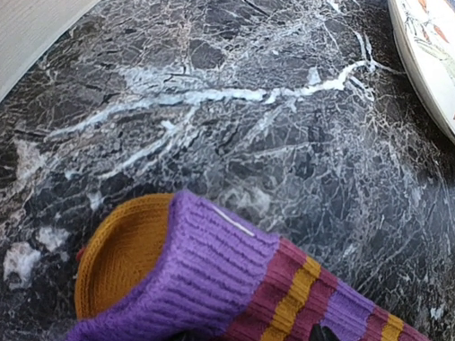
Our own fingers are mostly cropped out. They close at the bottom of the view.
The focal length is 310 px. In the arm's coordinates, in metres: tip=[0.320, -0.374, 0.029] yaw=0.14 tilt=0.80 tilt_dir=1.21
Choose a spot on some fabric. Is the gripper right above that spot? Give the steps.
Fabric: at (230, 282)
Spot straight below the gripper: (246, 337)
Error right in the image: about -0.008 m
Error up in the image: about 0.020 m
Image right, in the arm's axes = (cos(yaw), sin(yaw)) = (cos(0.14), sin(0.14)) = (0.990, 0.140)
Image up, in the arm's axes = (-sin(yaw), cos(yaw)) = (-0.140, 0.990)
Move = error right * image right + error up * image up = -0.008 * (0.990, 0.140) + 0.020 * (-0.140, 0.990) = (-0.011, 0.019) m
New position = tip + move = (0.320, -0.374) + (-0.011, 0.019) = (0.309, -0.355) m
Distance to move = sqrt((-0.011)^2 + 0.019^2) = 0.022 m
Lined up (within 0.02 m)? 0.022 >= 0.02, so no
